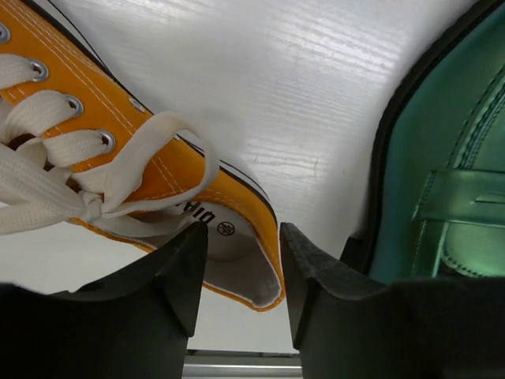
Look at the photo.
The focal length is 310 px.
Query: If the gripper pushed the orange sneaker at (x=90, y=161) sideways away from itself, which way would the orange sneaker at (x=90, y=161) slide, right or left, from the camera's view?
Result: Left
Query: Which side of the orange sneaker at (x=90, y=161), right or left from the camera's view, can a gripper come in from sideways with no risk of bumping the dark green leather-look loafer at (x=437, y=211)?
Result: Left
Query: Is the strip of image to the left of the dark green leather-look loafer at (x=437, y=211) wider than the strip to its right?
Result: Yes
